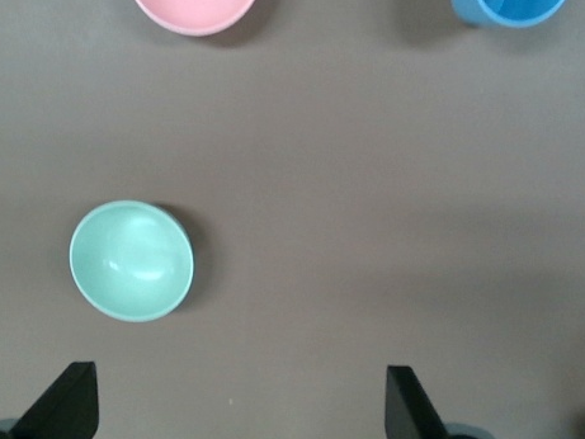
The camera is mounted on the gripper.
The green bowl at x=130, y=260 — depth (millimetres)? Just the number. 573
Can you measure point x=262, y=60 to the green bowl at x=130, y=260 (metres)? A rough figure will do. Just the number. 0.28
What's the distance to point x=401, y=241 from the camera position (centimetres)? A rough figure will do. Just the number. 57
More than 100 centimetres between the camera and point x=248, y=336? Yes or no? No
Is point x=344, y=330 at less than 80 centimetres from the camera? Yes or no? Yes
